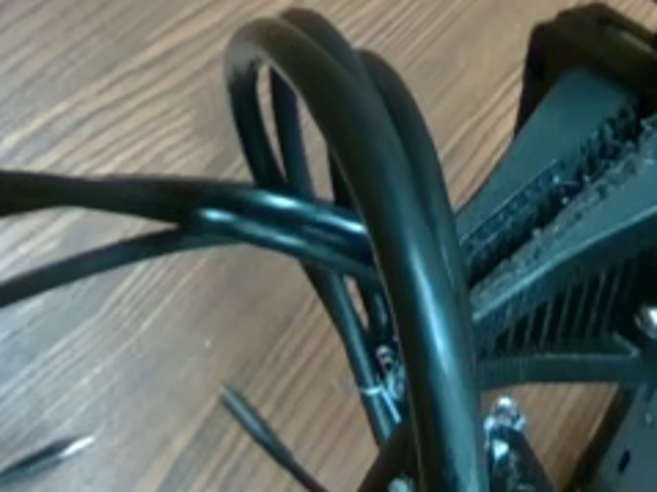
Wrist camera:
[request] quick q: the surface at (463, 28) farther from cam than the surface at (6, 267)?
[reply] Yes.
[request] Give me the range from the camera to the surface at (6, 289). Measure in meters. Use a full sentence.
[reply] Judging by eye, the surface at (6, 289) is 0.435 m from the camera.
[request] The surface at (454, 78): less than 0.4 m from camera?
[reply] No.
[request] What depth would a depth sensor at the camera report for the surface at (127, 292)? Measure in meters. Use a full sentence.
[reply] From the viewpoint of this photo, the surface at (127, 292) is 0.470 m away.
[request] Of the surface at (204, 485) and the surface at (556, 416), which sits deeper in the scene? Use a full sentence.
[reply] Of the pair the surface at (204, 485) and the surface at (556, 416), the one farther out is the surface at (556, 416).
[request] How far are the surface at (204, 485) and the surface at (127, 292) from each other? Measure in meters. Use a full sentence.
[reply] The surface at (127, 292) lies at a distance from the surface at (204, 485) of about 0.102 m.
